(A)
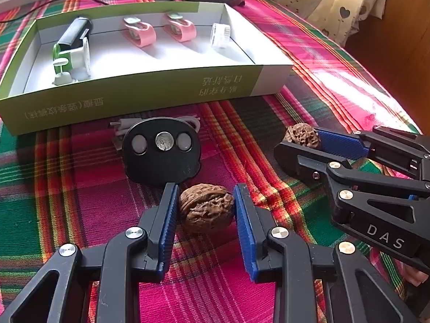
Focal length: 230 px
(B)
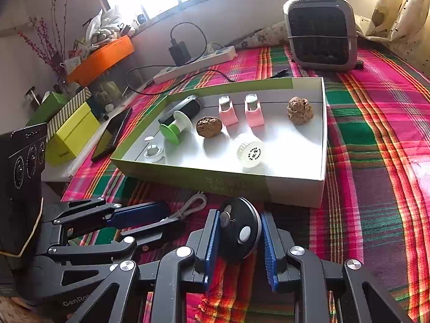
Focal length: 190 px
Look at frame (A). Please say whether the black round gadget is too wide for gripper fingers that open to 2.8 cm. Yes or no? Yes
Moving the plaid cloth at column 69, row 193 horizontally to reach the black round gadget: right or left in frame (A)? right
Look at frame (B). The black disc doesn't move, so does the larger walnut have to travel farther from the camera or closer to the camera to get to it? closer
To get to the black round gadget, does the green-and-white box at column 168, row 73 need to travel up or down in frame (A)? down
